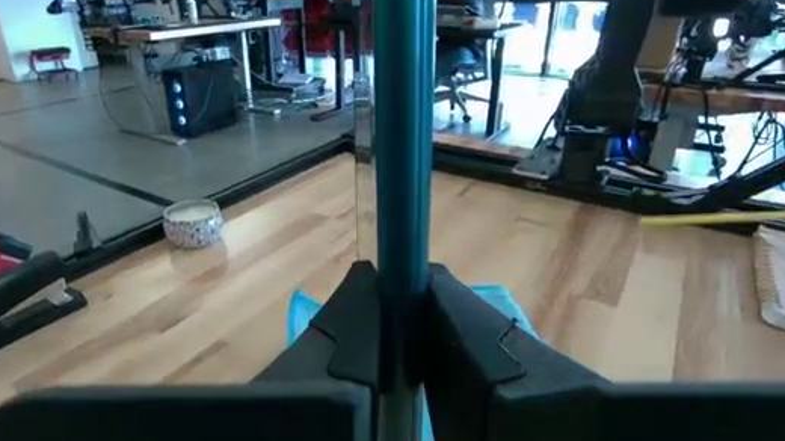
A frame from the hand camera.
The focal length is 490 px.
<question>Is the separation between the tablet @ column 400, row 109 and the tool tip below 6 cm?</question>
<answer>Yes.</answer>
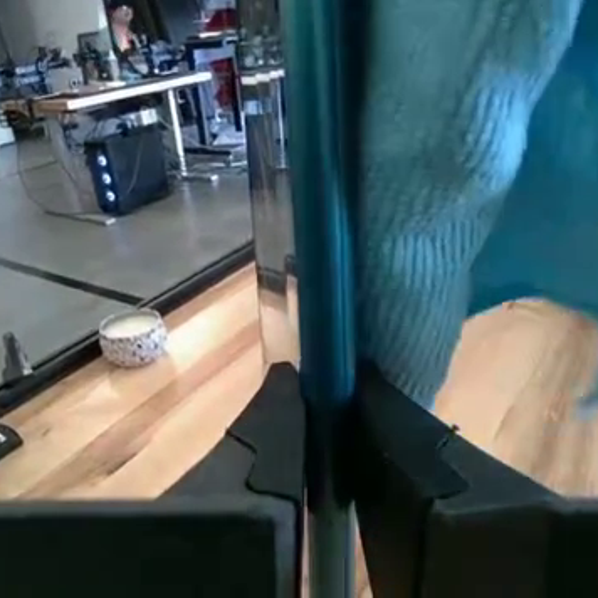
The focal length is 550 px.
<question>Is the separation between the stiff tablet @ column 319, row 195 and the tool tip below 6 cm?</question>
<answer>Yes.</answer>
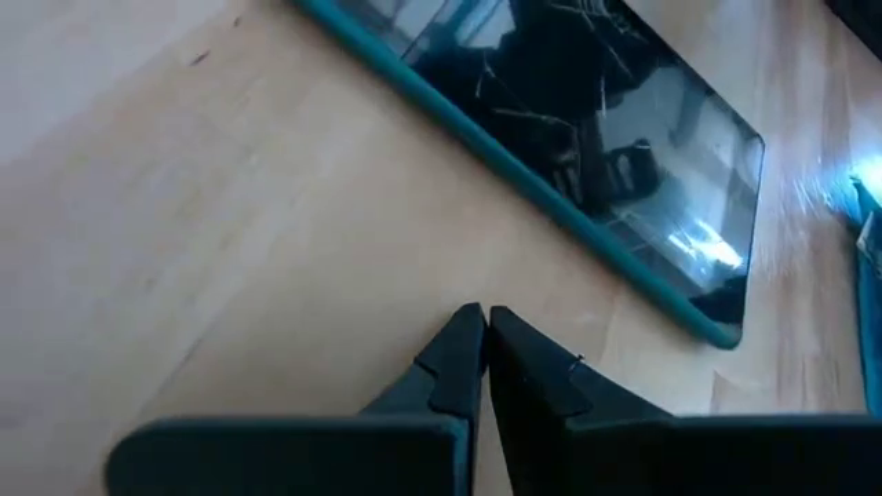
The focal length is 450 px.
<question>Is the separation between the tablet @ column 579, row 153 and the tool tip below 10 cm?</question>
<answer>Yes.</answer>
